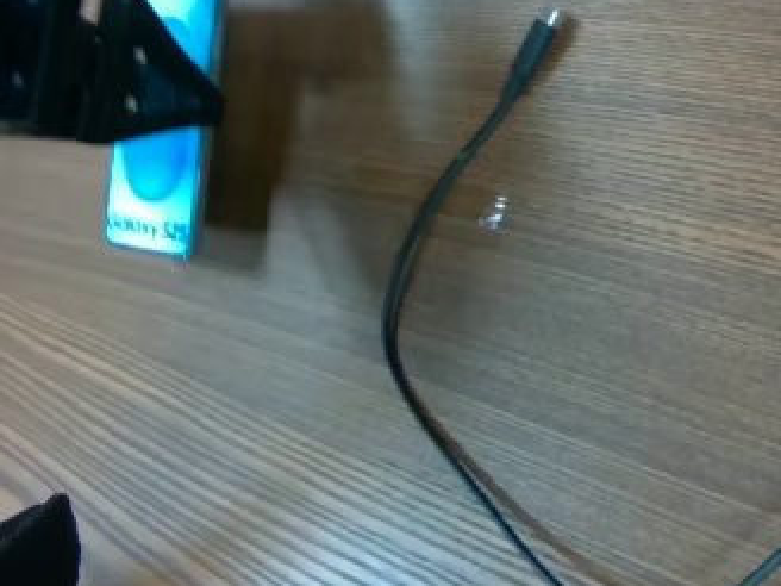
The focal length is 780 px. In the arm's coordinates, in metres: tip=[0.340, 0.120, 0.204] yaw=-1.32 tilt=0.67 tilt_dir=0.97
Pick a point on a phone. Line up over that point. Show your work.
Phone: at (158, 172)
Spot straight below the gripper: (722, 390)
Gap right in the picture ≈ -0.258 m
Gap up in the picture ≈ 0.096 m
Picture right, in the arm's axes = (cos(yaw), sin(yaw)) = (cos(-1.32), sin(-1.32)) = (0.248, -0.969)
Picture up, in the arm's axes = (-sin(yaw), cos(yaw)) = (0.969, 0.248)
Move = gap right · picture right + gap up · picture up = -0.258 · (0.248, -0.969) + 0.096 · (0.969, 0.248) = (0.029, 0.274) m
Target = tip + move = (0.340, 0.120) + (0.029, 0.274) = (0.369, 0.394) m
Length of the move = √(0.029² + 0.274²) = 0.276 m
Lined up already (within 0.02 m)? 0.276 ≥ 0.02, so no
